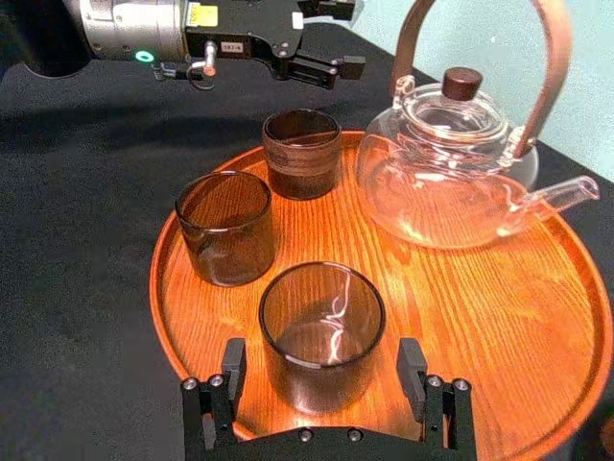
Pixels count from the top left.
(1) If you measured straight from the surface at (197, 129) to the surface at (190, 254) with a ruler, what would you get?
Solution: 0.242 meters
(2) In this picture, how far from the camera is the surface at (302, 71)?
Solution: 0.320 meters
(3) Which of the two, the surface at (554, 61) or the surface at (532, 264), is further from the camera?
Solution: the surface at (532, 264)
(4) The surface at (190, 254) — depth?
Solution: 0.274 meters
